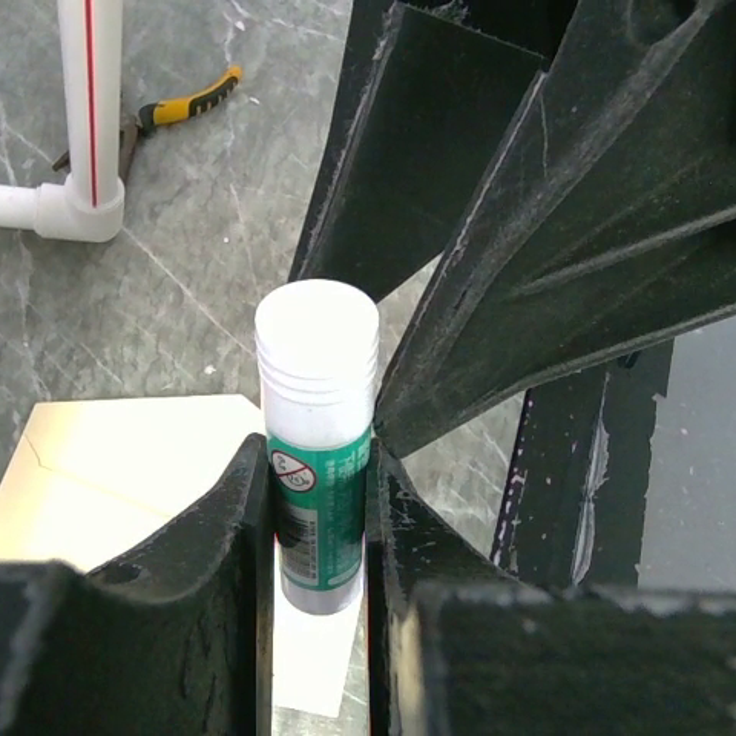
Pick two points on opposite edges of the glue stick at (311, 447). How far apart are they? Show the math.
Actual span ≈ 1.7 cm
Opposite edges: (269, 447), (368, 447)
Span in the image = 368 − 269 = 99 px
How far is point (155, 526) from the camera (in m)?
0.385
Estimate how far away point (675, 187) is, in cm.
10.7
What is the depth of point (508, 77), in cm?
13.2
